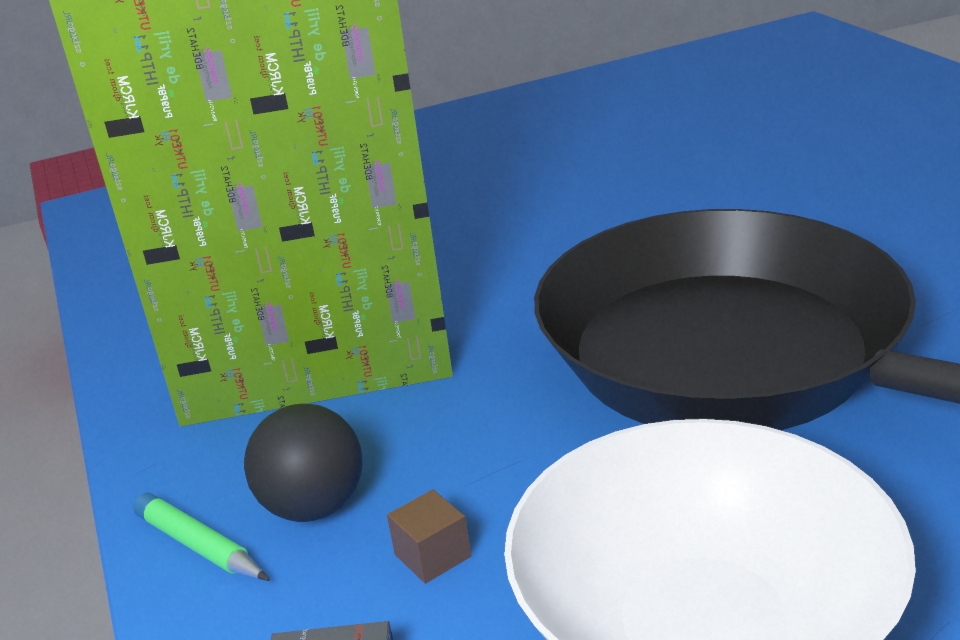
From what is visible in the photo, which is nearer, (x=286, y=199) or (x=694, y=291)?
(x=286, y=199)

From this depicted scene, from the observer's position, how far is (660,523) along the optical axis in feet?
1.960

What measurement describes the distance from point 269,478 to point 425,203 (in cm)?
19.5

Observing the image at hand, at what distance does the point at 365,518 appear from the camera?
0.647 metres

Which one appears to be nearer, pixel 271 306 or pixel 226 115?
pixel 226 115

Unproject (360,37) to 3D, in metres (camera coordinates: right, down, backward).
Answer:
(-0.067, -0.159, -0.636)

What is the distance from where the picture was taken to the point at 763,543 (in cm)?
58.1

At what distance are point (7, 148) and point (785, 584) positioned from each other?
2931 mm

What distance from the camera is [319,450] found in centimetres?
61.4

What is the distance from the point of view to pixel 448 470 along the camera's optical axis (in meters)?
0.676

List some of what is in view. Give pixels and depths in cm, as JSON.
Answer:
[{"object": "block", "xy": [429, 535], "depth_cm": 58.4}, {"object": "marker", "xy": [197, 536], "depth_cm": 62.7}]

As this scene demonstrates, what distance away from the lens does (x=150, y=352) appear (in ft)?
2.733

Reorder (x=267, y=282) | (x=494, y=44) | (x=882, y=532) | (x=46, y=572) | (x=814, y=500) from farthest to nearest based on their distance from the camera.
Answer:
(x=494, y=44) > (x=46, y=572) > (x=267, y=282) > (x=814, y=500) > (x=882, y=532)

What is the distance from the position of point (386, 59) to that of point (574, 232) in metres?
0.317

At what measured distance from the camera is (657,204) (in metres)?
0.950

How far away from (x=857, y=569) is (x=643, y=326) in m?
0.278

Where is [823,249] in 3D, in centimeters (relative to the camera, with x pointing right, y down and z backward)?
(24.1, -4.9, -79.1)

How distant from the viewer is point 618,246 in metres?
0.822
